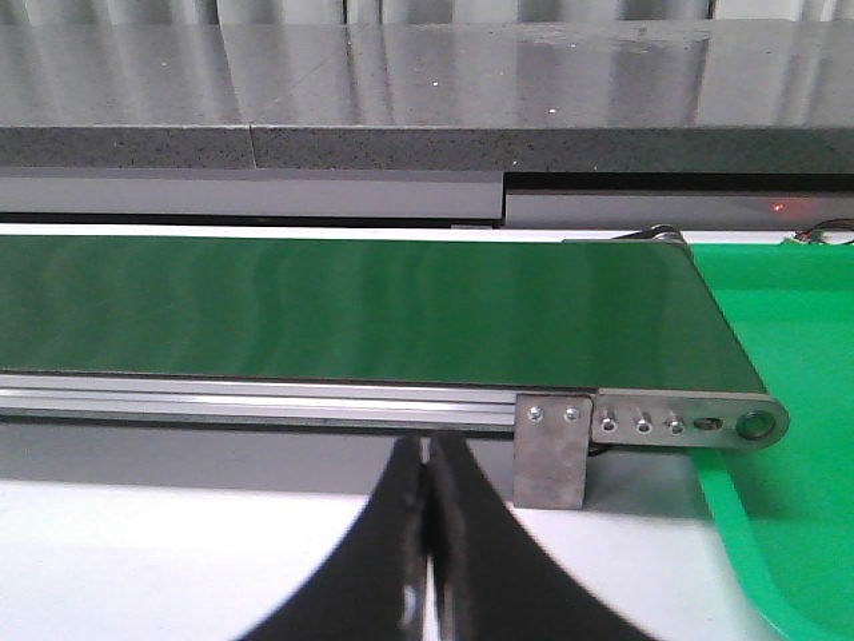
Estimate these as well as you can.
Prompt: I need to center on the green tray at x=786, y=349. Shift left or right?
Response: right

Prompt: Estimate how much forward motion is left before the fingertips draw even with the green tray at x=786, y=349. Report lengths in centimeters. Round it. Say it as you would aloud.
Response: twenty-nine centimetres

